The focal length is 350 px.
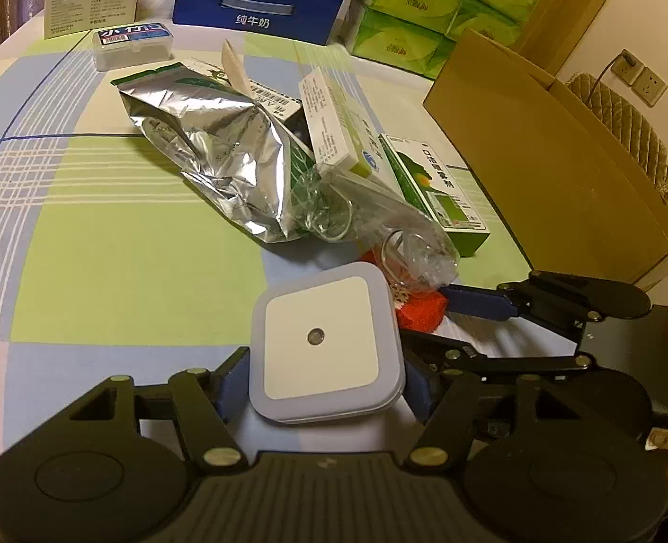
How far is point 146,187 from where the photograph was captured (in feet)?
0.682

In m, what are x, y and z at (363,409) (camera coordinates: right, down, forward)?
(0.010, 0.048, 0.116)

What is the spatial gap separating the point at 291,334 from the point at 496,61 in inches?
14.14

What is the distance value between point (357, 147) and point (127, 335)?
183 mm

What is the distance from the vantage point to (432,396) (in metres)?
0.100

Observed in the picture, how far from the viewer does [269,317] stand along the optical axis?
14.5 centimetres

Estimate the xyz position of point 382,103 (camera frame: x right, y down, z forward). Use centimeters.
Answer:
(6.0, -20.2, 39.1)

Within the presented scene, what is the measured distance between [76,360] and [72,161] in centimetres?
15.2

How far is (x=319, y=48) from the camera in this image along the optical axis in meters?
0.439

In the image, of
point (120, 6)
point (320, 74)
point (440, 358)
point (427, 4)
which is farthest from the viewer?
point (427, 4)

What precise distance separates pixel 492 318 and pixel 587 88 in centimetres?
92.8

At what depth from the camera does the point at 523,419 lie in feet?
0.228

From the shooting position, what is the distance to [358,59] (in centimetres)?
45.9

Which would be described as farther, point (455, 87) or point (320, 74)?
point (455, 87)

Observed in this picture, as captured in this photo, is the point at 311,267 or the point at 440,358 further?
the point at 311,267

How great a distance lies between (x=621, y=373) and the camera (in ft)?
0.381

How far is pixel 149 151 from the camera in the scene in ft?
0.744

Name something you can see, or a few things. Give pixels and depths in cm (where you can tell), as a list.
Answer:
- square white night light (324, 342): 13.1 cm
- wooden door (580, 1)
